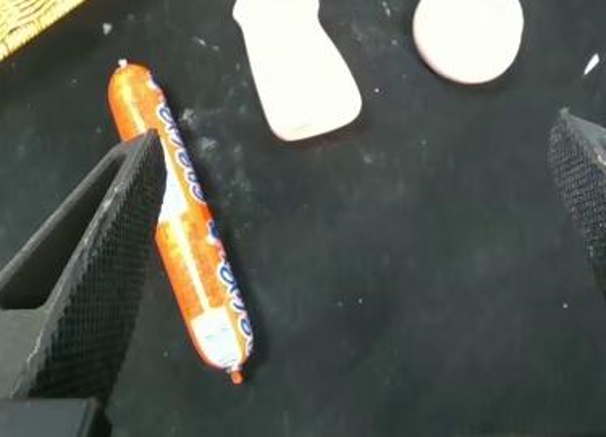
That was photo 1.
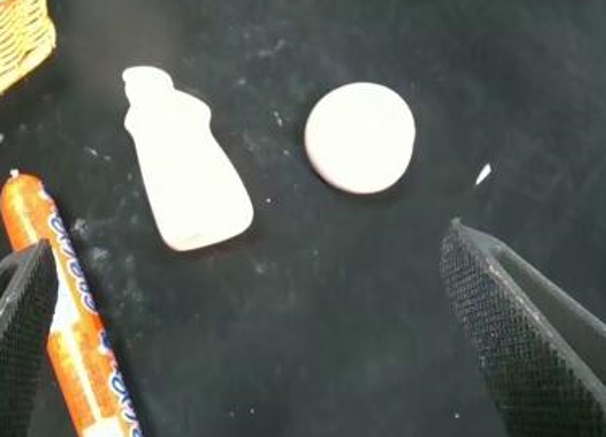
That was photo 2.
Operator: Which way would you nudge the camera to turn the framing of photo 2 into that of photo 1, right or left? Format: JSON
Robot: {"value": "left"}
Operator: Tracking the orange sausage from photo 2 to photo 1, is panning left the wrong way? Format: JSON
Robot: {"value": "yes"}
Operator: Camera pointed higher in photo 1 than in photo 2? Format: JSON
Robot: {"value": "no"}
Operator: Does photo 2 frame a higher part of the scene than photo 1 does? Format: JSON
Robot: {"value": "yes"}
